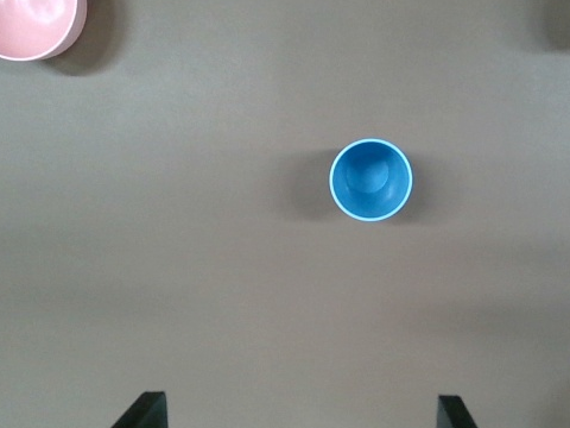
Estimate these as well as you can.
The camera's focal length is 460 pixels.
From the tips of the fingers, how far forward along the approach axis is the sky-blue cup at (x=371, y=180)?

0.389m or so.

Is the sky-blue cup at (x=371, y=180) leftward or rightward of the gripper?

It's right for the sky-blue cup at (x=371, y=180).

